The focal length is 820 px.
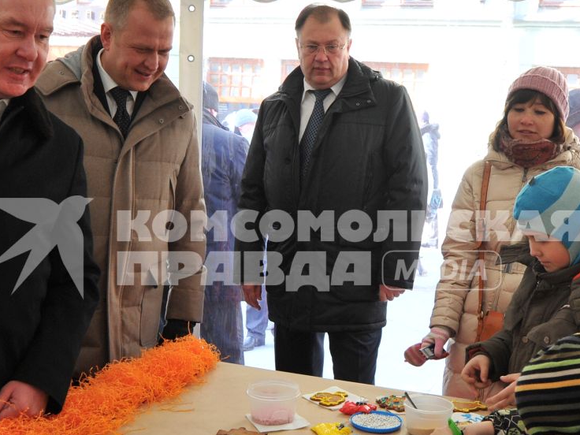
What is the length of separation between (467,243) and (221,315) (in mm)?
1750

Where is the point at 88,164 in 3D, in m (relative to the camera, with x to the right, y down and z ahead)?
(-0.65, -0.17, 2.66)

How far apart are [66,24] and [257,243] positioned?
2667mm

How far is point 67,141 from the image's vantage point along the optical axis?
211 cm

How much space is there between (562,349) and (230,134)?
123 inches

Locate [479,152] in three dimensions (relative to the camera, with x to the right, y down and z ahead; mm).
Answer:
(1002, -341, 4386)

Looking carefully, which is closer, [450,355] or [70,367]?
[70,367]

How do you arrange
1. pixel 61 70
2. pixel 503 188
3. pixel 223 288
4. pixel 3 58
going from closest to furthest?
pixel 3 58 → pixel 61 70 → pixel 503 188 → pixel 223 288

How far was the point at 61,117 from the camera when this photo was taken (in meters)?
2.68

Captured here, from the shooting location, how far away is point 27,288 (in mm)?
1983

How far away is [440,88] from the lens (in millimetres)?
4467

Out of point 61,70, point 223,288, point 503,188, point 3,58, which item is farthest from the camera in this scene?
point 223,288

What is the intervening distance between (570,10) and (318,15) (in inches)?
57.4

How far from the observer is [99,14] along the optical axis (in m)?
5.30

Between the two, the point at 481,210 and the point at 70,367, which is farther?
the point at 481,210

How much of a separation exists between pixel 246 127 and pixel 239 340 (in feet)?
4.14

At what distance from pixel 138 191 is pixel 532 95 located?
1516mm

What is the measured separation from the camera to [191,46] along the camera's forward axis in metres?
4.46

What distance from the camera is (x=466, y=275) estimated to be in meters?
3.25

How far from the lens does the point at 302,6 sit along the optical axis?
4914 mm

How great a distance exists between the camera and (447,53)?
4389 mm

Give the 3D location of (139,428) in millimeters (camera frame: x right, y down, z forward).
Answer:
(-366, 514, 1977)

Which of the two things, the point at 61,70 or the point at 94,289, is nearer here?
the point at 94,289
